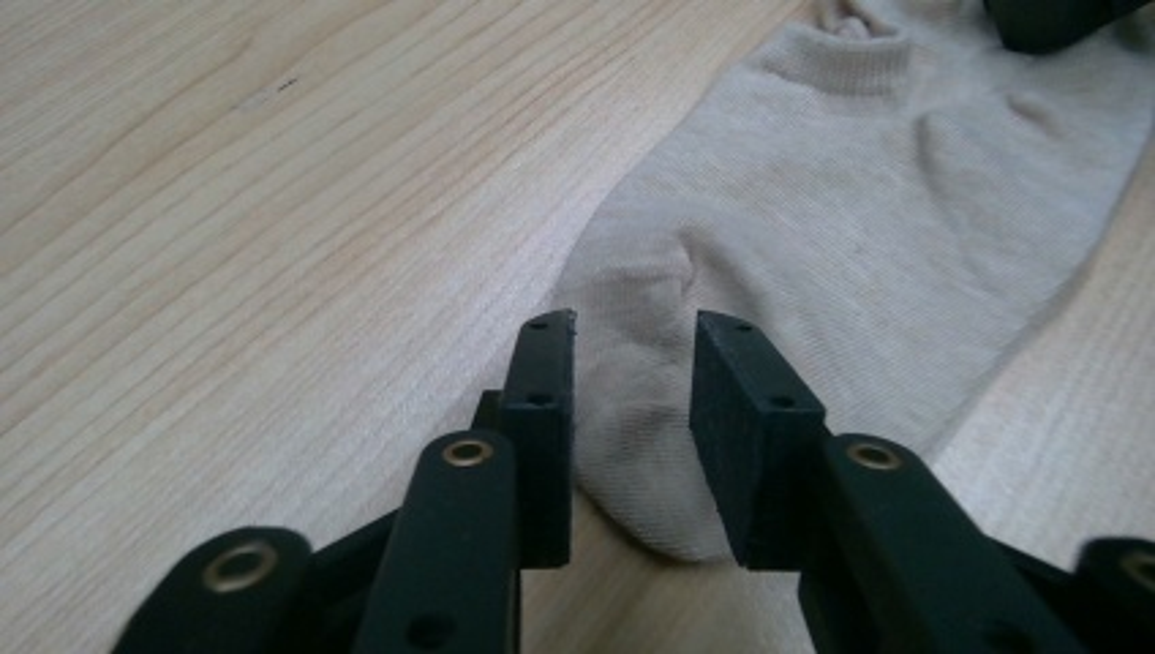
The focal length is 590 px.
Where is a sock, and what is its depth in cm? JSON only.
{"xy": [867, 205], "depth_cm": 13.0}
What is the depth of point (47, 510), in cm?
11.1
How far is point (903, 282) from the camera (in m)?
0.122
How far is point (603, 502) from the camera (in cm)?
10.7
